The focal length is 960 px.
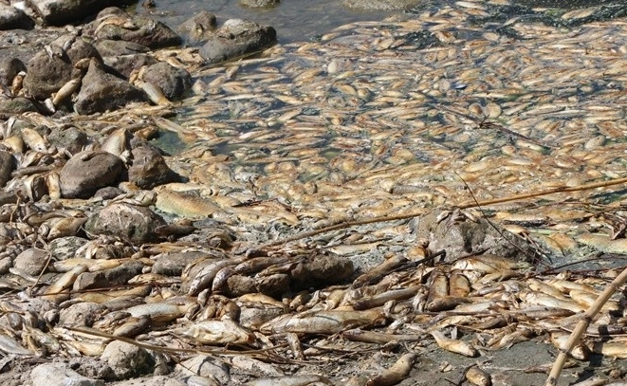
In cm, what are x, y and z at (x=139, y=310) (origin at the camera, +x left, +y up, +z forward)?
(96, -65, 535)

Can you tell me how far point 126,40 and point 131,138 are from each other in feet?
11.1

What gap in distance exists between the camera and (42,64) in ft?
31.7

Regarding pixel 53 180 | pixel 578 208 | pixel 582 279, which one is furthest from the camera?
pixel 53 180

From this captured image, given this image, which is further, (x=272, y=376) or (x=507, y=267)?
(x=507, y=267)

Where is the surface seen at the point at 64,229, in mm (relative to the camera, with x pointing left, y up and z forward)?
(1767, -255, 6815)

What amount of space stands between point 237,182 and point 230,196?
0.28m

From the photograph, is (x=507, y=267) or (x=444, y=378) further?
(x=507, y=267)

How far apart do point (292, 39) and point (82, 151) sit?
3525mm

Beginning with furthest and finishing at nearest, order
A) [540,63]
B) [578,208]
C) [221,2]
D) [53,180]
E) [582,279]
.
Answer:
[221,2] > [540,63] > [53,180] > [578,208] > [582,279]

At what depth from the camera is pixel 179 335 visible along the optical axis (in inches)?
201

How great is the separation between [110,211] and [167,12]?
21.1 ft

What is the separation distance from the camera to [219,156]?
26.9ft

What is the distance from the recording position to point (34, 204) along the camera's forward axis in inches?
292

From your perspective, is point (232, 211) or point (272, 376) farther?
point (232, 211)

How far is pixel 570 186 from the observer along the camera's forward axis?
665 centimetres

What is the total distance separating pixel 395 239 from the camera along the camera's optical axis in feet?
20.6

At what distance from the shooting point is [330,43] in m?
10.5

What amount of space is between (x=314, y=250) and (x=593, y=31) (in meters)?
5.19

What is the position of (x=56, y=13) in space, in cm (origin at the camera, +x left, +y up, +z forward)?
(327, 228, 1222)

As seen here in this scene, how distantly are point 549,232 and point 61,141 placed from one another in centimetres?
440

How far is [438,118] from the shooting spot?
27.2 ft

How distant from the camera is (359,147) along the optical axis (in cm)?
798
